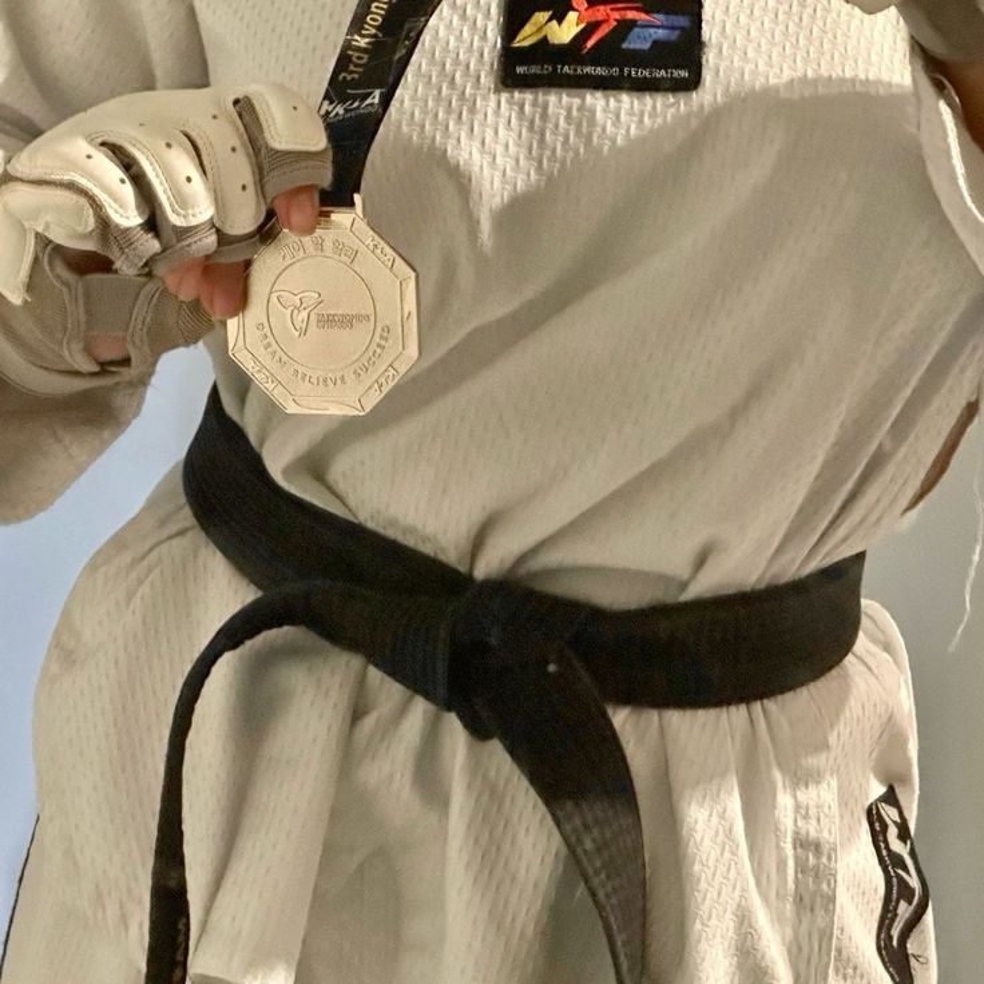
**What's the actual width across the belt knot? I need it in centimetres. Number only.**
5.3

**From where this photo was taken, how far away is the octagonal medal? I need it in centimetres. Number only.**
57.8

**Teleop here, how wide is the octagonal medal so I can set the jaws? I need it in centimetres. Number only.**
7.2

